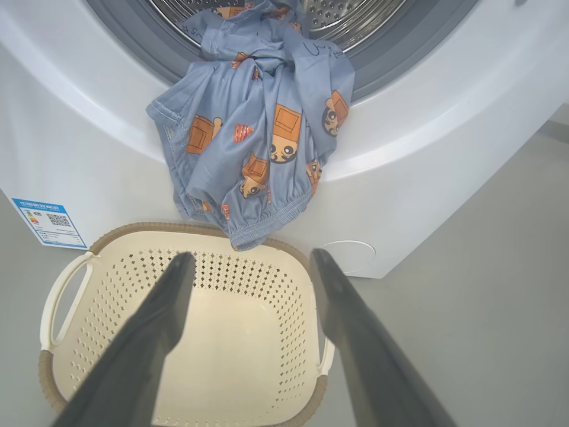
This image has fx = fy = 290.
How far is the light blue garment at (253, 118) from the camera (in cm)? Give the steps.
Physical size ≈ 16.1 cm
Edges: (173, 86), (333, 151)
Apparent size = √((333 − 173)² + (151 − 86)²) = 173 px
Depth = focal length × physical size / apparent size = 290 × 16.1 / 173 = 27.0 cm
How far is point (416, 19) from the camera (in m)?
0.228
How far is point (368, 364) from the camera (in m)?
0.063
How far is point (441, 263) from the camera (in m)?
0.586
